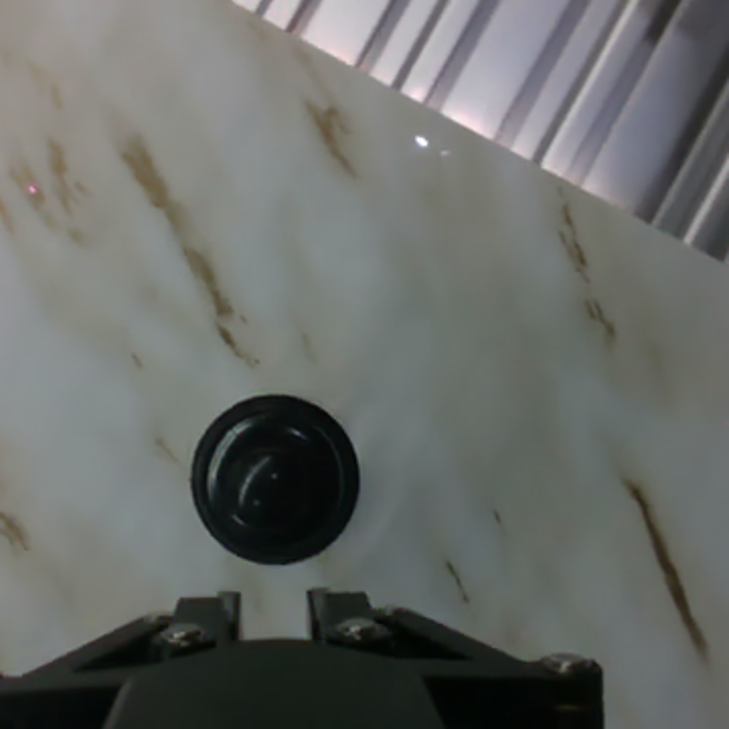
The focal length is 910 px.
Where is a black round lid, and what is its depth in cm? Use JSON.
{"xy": [274, 466], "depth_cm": 31.2}
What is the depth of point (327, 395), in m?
0.46
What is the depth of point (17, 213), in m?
0.47
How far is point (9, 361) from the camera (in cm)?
46.6
